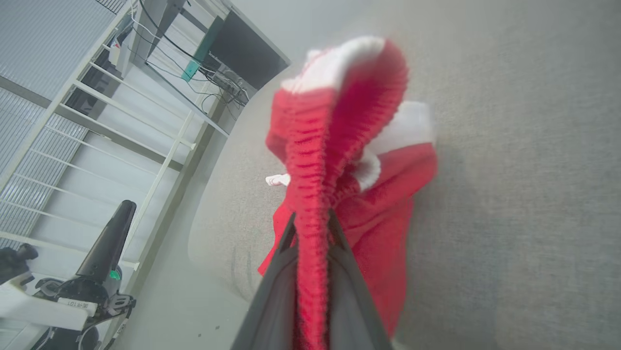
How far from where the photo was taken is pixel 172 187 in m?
2.15

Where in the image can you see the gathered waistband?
(310, 160)

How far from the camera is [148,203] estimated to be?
2076 mm

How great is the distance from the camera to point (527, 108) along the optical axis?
0.489ft

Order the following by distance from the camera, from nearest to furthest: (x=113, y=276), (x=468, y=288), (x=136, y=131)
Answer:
(x=468, y=288), (x=113, y=276), (x=136, y=131)

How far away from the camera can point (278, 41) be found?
0.87 m

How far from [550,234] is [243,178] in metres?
0.40

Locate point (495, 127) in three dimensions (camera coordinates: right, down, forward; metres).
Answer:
(0.126, -0.046, 0.160)

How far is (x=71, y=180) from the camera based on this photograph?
5.832 feet

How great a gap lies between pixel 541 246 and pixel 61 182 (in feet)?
8.50

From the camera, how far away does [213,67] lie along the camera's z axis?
1.31 meters

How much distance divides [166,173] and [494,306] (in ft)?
7.95

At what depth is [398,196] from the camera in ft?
0.47

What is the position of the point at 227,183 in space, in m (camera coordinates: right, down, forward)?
(-0.169, -0.023, 0.487)

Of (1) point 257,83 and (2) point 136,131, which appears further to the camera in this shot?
(2) point 136,131

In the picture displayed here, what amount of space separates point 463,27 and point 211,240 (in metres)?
0.47

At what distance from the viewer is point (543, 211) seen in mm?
129

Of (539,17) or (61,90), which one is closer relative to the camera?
(539,17)
